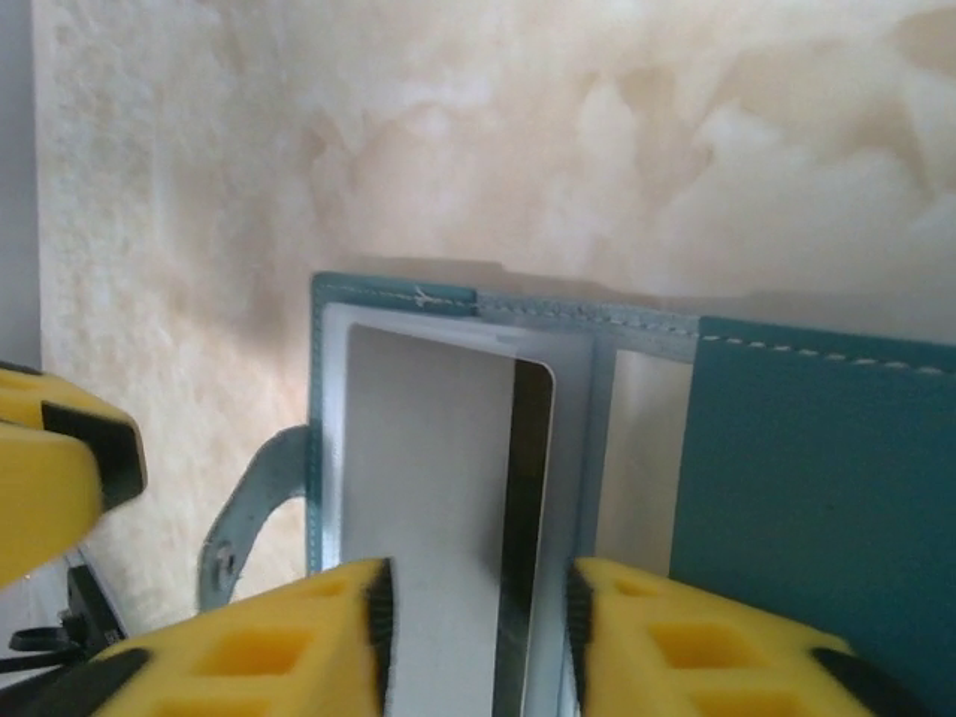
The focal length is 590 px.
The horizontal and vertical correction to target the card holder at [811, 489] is 42 millimetres right and 26 millimetres up.
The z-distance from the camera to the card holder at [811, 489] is 74 millimetres.
